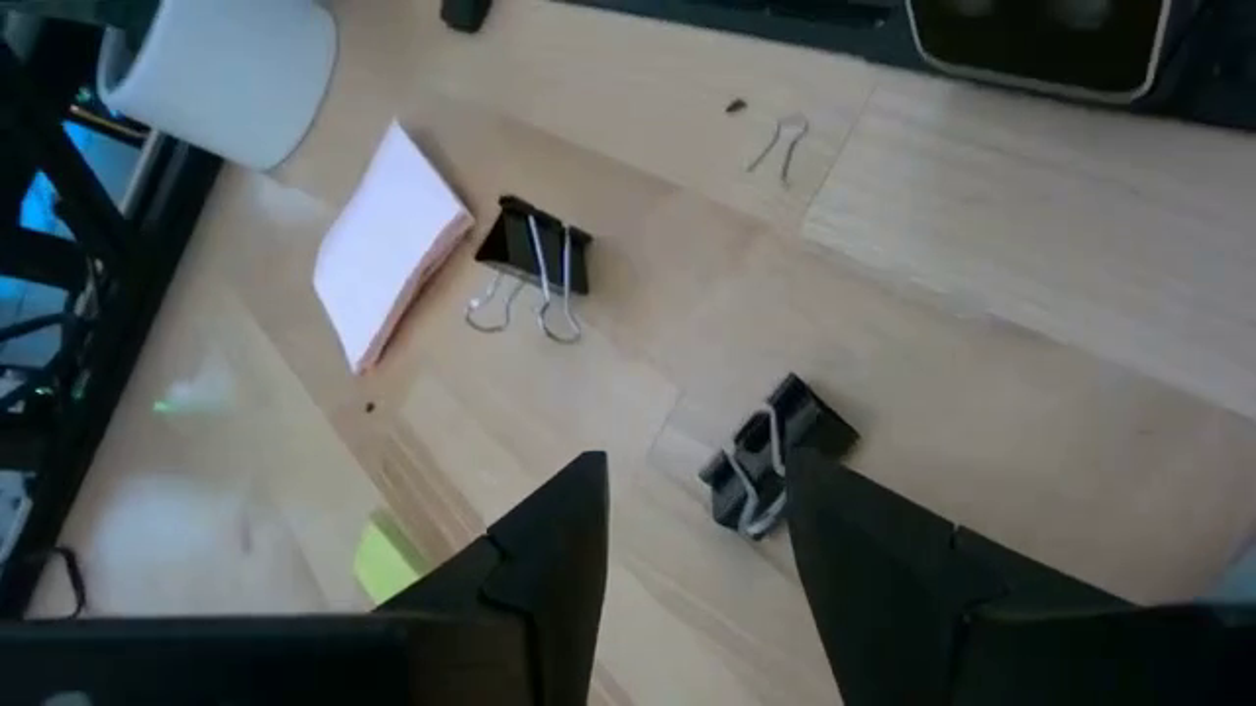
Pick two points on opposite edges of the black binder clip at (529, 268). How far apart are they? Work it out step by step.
Real span ≈ 3.0 cm
Opposite edges: (480, 261), (587, 277)
Apparent span = √((587 - 480)² + (277 - 261)²) = 108 px
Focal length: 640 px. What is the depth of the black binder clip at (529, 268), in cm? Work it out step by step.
Depth = focal length · real span / apparent span = 640 · 3.0 / 108 = 17.8 cm
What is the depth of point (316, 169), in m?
0.298
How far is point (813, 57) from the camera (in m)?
0.151
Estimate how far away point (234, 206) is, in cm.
35.0
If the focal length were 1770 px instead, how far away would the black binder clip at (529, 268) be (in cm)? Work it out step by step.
Depth = focal length · real span / apparent span = 1770 · 3.0 / 108 = 49.2 cm
